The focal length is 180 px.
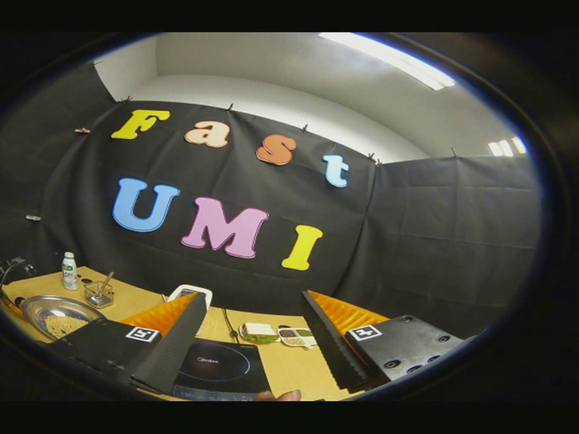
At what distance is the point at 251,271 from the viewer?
0.834 metres

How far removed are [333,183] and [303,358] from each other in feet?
3.275

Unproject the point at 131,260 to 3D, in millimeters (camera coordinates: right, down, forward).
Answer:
(-764, 229, 612)

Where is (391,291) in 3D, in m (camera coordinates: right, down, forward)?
(0.601, 0.434, 0.794)

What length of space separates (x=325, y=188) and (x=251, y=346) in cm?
94.0

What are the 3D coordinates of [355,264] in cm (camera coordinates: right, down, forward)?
(42.3, 32.0, 104.0)

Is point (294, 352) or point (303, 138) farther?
point (303, 138)

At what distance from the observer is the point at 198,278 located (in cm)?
73.2

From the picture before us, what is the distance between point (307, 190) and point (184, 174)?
63.8 cm

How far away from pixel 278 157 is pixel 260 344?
0.985 m

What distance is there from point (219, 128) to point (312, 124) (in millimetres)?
637

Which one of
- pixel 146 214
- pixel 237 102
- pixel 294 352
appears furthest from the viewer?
pixel 237 102

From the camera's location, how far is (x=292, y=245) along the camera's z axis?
3.025 feet

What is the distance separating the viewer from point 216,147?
2.656 feet

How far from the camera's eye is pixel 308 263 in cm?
95.9

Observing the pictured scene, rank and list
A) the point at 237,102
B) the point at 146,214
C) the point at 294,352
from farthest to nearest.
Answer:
1. the point at 237,102
2. the point at 146,214
3. the point at 294,352

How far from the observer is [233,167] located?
835mm

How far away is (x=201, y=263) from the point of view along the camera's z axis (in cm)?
74.6

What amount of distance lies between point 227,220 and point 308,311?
75.5cm

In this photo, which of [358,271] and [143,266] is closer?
[143,266]

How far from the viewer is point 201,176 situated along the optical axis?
2.553ft

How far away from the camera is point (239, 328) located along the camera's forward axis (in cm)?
56.2

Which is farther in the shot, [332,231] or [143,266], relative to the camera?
[332,231]
